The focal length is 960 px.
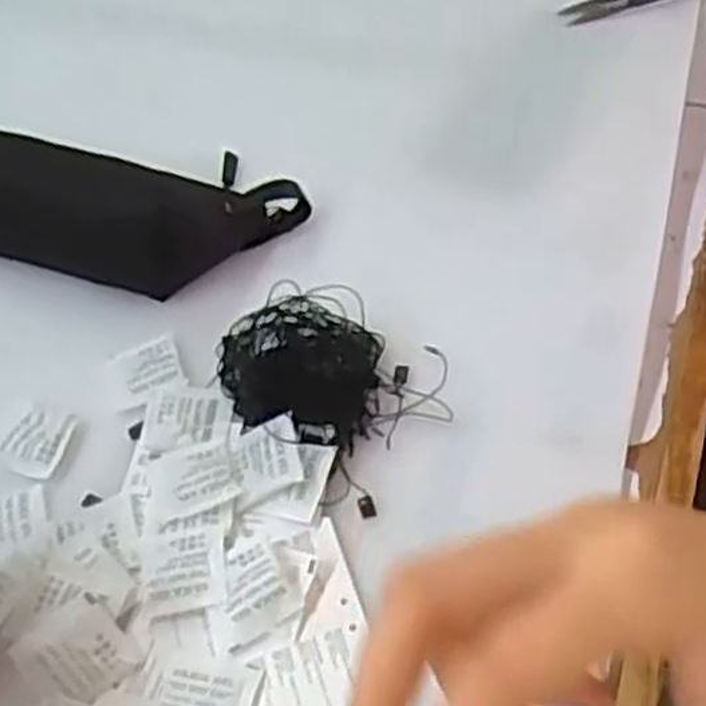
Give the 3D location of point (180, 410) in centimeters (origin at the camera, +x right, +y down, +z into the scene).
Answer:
(-8.6, 3.0, 49.3)

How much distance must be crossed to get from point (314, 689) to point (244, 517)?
9.1 centimetres

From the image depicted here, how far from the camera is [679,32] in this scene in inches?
25.36

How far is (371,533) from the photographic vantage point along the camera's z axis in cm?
44.4

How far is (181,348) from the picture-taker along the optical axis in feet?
1.70

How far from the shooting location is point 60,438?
0.49m

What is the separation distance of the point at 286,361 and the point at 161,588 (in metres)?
0.13

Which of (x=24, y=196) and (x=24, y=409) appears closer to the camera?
(x=24, y=409)

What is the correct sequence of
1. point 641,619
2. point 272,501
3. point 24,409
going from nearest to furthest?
1. point 641,619
2. point 272,501
3. point 24,409

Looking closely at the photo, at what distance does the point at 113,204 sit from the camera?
1.835 ft

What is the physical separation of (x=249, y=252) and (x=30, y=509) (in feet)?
0.59

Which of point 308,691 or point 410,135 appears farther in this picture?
point 410,135

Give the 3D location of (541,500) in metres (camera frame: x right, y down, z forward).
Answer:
(0.090, 0.070, 0.448)

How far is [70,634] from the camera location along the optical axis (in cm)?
41.4

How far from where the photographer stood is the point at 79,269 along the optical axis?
0.55 metres

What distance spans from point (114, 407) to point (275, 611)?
0.15 m

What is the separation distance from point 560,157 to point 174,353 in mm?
281

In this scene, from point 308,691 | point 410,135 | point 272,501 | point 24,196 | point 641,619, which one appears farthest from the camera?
point 410,135

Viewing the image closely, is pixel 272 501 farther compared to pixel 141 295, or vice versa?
pixel 141 295

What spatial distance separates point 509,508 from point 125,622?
0.595ft

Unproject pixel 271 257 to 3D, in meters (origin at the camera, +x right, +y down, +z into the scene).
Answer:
(-0.045, -0.052, 0.551)

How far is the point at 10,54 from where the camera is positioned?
29.21 inches

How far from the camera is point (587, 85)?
625 millimetres
